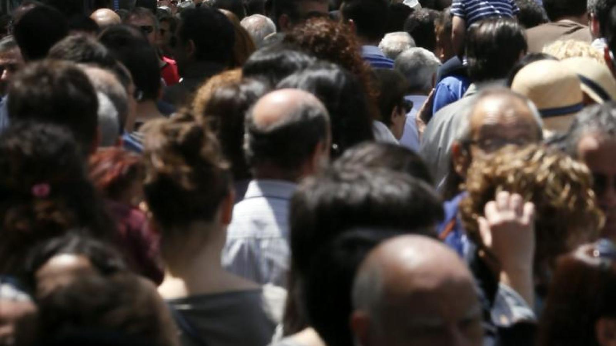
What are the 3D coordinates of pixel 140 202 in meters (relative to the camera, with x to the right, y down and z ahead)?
(-0.60, 0.10, 9.52)

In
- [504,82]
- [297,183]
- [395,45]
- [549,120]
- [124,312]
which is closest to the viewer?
[124,312]

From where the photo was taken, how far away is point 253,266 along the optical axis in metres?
8.95

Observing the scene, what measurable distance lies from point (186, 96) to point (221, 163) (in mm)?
6297

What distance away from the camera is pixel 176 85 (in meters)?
15.0

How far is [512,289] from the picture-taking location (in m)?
7.45

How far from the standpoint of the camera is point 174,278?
25.9 feet

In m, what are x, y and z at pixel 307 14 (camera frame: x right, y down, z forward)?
(0.00, -0.96, 16.14)

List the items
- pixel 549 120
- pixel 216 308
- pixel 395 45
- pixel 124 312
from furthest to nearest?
pixel 395 45 > pixel 549 120 > pixel 216 308 > pixel 124 312

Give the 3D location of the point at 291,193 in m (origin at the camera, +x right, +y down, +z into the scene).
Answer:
(-0.06, 0.07, 8.98)

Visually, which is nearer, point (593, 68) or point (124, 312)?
point (124, 312)

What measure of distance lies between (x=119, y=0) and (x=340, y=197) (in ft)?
71.7

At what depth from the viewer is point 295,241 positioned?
6691 millimetres

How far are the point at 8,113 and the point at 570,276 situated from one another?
3.80 metres

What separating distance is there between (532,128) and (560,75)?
1896 millimetres

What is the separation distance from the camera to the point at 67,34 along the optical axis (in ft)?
48.3

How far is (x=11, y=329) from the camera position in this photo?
224 inches

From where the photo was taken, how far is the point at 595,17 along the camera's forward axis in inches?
593

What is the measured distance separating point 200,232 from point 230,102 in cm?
231

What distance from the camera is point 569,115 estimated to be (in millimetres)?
11062

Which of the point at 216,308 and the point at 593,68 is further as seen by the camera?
the point at 593,68

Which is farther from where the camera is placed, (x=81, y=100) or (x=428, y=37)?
(x=428, y=37)

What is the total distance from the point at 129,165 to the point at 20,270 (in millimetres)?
2332
